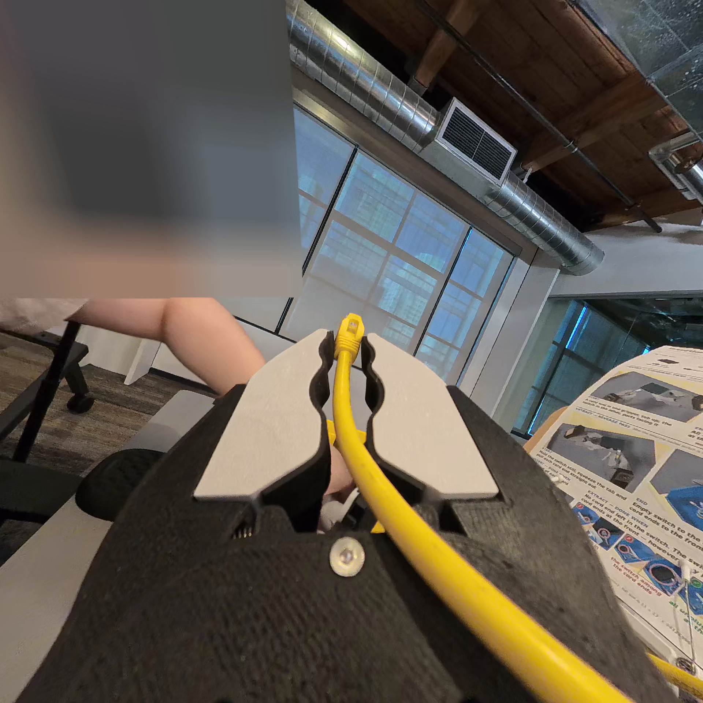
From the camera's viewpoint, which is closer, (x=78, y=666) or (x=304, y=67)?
(x=78, y=666)

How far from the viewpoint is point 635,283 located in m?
2.617

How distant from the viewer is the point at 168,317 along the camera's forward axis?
40.1 centimetres

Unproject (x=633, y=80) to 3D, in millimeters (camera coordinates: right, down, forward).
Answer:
(1890, -1816, 1978)

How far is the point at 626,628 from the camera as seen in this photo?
0.149ft

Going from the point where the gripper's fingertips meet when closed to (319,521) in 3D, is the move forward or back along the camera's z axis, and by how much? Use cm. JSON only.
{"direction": "forward", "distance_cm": 18.1}

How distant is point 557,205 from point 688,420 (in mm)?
3769

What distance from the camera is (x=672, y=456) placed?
1.209 feet

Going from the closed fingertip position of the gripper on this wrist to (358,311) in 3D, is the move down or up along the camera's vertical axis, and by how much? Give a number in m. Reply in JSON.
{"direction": "up", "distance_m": 0.434}

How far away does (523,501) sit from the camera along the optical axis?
0.062m

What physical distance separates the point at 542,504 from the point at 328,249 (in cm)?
316.8

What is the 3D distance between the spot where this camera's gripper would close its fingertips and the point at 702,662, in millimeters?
425

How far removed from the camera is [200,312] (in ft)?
1.337

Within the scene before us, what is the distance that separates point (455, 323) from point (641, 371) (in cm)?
321.6

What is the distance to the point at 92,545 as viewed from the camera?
0.932ft

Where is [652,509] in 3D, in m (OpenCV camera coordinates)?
(0.356, 0.187, 0.349)

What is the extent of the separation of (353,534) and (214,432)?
0.046 meters

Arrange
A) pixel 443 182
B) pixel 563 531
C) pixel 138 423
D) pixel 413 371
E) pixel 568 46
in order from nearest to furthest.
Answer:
pixel 563 531 < pixel 413 371 < pixel 138 423 < pixel 568 46 < pixel 443 182

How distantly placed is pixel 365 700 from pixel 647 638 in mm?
428

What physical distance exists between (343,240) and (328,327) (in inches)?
36.03

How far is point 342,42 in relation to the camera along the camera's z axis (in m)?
2.033

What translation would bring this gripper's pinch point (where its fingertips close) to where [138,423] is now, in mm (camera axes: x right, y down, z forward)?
(-1328, 456, 1696)

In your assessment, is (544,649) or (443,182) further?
(443,182)

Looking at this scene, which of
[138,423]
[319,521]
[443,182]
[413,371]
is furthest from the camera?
[443,182]

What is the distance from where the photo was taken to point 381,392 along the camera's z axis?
0.304ft

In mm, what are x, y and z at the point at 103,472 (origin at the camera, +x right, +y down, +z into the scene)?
(-294, 143, 349)

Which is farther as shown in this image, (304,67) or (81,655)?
(304,67)
